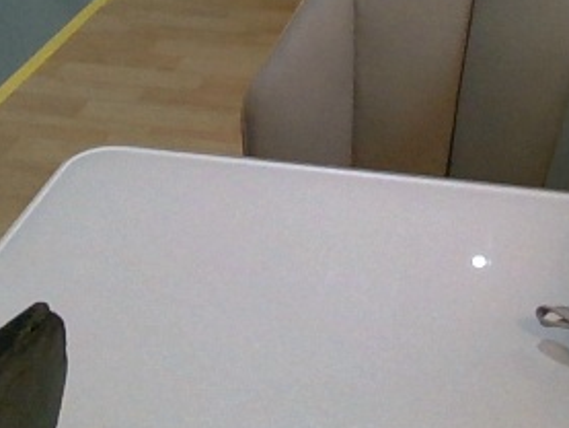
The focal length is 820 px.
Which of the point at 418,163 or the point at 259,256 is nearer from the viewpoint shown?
the point at 259,256

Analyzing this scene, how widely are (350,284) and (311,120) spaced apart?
11.64 inches

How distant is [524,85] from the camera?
889 millimetres

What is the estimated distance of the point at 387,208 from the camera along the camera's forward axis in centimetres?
76.0

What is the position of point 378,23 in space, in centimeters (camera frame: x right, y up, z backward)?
(10.5, 21.0, -89.4)

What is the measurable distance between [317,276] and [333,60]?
0.318 meters

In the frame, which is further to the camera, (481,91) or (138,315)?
(481,91)

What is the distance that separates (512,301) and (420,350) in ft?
0.318

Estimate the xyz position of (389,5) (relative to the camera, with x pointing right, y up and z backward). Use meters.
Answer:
(0.115, 0.229, -0.885)

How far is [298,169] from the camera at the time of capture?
2.689 feet

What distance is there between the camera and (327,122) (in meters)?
0.927

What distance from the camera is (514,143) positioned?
3.017 ft

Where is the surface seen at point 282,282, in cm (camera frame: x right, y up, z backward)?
(-0.1, -5.5, -67.1)

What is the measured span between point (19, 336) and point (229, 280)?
1.914 feet

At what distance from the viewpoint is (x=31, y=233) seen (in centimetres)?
72.7

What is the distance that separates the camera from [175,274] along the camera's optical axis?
0.682 meters

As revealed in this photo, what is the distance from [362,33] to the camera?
0.903m

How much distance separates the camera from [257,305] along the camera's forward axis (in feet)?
2.132

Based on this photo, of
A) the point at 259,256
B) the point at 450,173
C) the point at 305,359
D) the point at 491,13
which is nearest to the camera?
the point at 305,359

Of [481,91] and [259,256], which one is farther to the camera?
[481,91]

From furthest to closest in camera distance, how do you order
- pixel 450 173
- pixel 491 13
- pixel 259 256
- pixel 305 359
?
pixel 450 173 > pixel 491 13 > pixel 259 256 > pixel 305 359

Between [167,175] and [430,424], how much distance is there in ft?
1.237

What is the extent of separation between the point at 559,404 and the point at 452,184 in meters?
0.282
